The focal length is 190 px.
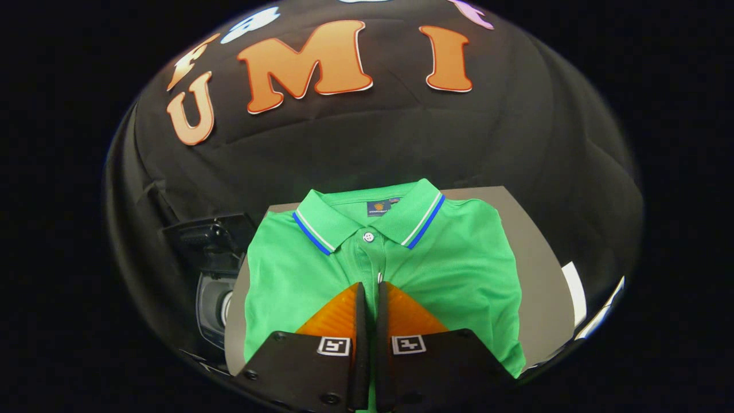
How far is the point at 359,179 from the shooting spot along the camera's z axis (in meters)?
0.647

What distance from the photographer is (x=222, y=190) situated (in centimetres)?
60.7

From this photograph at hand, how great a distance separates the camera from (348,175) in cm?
63.0

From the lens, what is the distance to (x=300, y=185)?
2.104 feet

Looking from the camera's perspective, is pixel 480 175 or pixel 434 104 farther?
pixel 480 175

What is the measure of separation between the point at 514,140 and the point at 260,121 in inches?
37.16

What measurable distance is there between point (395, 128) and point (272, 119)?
0.398 m

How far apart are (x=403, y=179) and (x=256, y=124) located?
570mm

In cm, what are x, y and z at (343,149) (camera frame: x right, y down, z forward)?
(-9.4, -22.3, 56.3)

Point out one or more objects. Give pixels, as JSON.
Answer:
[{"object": "green polo shirt", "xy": [458, 264]}, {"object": "washing machine", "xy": [213, 304]}, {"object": "grey table", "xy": [542, 275]}]

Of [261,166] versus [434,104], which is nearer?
[434,104]

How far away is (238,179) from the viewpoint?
0.585 meters

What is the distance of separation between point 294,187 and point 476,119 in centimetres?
71.8

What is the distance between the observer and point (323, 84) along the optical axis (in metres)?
0.395

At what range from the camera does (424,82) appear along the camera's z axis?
1.329ft

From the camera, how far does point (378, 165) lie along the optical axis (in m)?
0.613

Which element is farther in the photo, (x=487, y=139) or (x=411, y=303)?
(x=487, y=139)

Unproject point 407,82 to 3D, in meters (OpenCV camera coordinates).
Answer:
(0.103, -0.429, 0.407)
